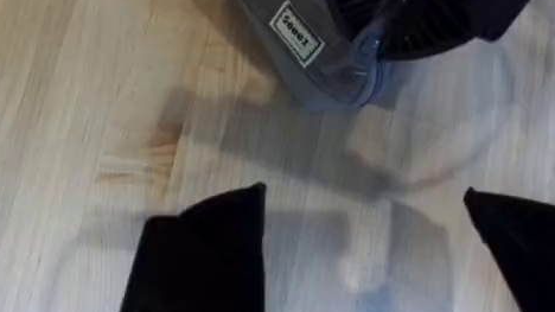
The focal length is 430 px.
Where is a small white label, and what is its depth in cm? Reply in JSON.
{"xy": [304, 43], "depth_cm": 26.1}
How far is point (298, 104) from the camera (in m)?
0.301
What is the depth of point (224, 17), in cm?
30.7
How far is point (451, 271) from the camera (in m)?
0.291
